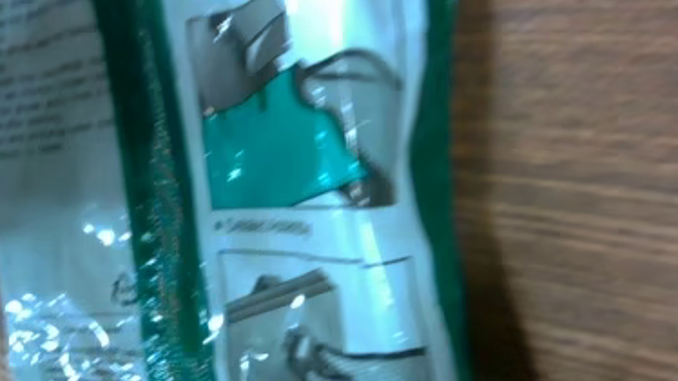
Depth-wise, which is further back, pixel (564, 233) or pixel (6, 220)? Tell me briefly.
Looks like pixel (6, 220).
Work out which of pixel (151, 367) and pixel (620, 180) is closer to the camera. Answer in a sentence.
It's pixel (620, 180).
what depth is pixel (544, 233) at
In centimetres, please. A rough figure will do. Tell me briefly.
Close to 11 cm.
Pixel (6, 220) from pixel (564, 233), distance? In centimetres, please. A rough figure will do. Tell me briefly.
About 13 cm.
